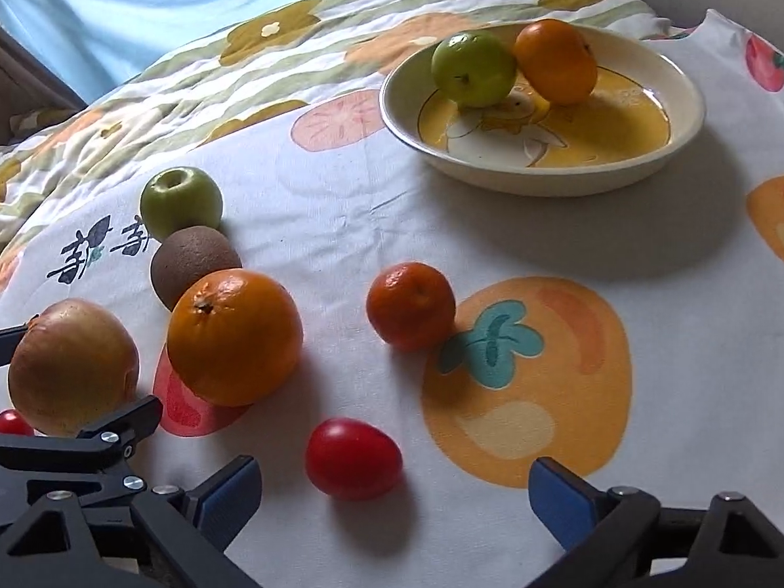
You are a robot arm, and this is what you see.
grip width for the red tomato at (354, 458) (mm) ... 36
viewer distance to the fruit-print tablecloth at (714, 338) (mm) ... 180
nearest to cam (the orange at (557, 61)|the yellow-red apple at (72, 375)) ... yellow-red apple
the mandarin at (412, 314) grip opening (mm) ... 37
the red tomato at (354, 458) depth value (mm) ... 171
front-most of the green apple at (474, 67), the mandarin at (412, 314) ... mandarin
